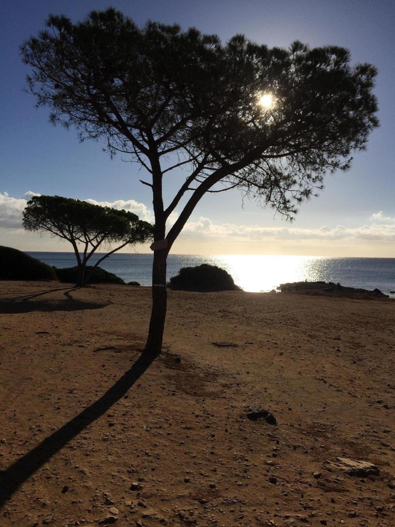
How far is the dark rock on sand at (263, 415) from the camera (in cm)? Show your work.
Endpoints: (246, 413), (276, 419)
Real size ≈ 40.6 cm
Apparent size = √((276 - 246)² + (419 - 413)²) = 31 px
Focal length ≈ 380 px
Distance = focal length × real size / apparent size = 380 × 40.6 / 31 = 497.7 cm
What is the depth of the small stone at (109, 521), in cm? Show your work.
Endpoints: (99, 522), (117, 519)
Real size ≈ 14.5 cm
Apparent size = √((117 - 99)² + (522 - 519)²) = 18 px
Distance = focal length × real size / apparent size = 380 × 14.5 / 18 = 306.1 cm
